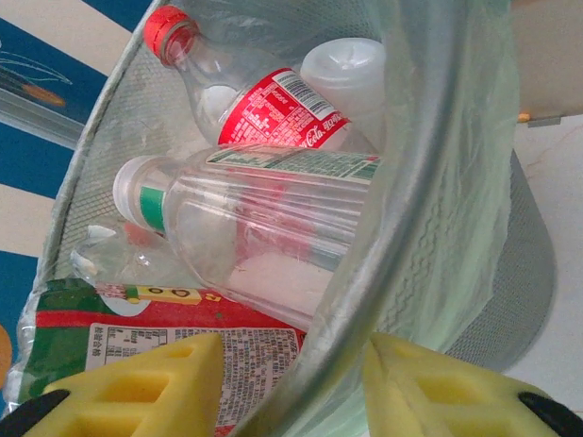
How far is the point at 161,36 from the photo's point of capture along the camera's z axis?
19.5 centimetres

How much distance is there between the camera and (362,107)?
0.626 ft

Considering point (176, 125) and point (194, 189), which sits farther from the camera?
point (176, 125)

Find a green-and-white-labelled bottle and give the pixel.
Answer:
(272, 219)

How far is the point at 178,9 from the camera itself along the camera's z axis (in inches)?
7.76

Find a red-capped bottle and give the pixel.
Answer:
(242,96)

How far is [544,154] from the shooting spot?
311 mm

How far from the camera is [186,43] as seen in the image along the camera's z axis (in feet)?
0.643

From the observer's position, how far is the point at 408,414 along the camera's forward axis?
6.0 centimetres

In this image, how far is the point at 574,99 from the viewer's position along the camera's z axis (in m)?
0.299

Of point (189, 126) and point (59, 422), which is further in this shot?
point (189, 126)

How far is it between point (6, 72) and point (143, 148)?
425 millimetres

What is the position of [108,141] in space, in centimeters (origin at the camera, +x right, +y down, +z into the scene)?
(-12.6, -5.3, 25.3)

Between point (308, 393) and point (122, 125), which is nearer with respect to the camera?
point (308, 393)

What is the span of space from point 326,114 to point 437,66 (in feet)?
0.310

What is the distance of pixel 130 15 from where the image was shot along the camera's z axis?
1.093 feet

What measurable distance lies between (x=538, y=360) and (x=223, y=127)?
0.278 m

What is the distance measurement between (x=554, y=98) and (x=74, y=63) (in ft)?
1.672

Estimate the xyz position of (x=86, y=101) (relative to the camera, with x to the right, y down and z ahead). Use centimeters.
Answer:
(-31.3, -17.8, 55.7)
